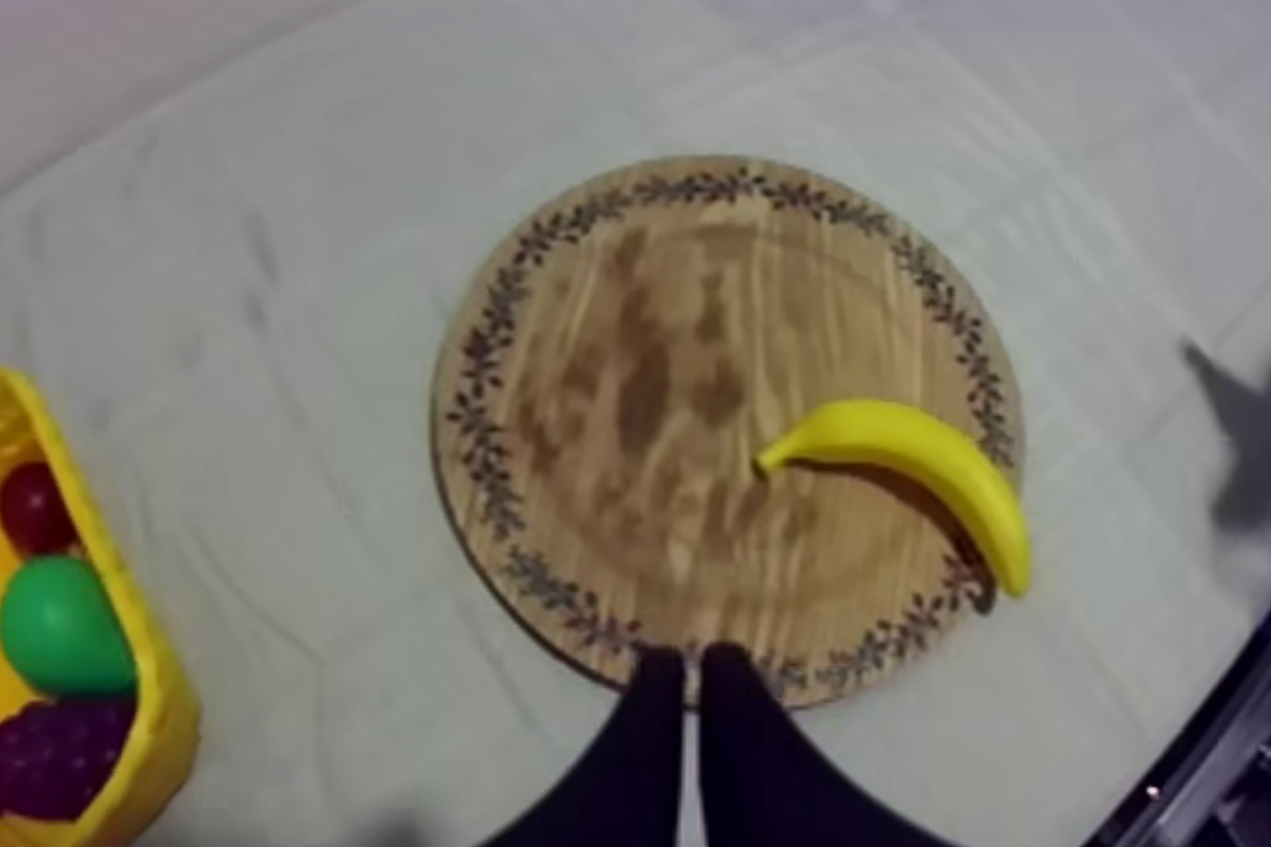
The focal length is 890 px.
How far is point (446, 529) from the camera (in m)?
0.412
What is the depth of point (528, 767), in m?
0.374
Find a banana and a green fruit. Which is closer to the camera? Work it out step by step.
Banana: at (856, 430), depth ≈ 40.7 cm
Green fruit: at (58, 627), depth ≈ 31.8 cm
Comparison: 31.8 < 40.7
Answer: green fruit
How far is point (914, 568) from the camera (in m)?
0.406
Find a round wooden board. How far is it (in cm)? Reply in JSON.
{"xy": [712, 294], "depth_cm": 44.4}
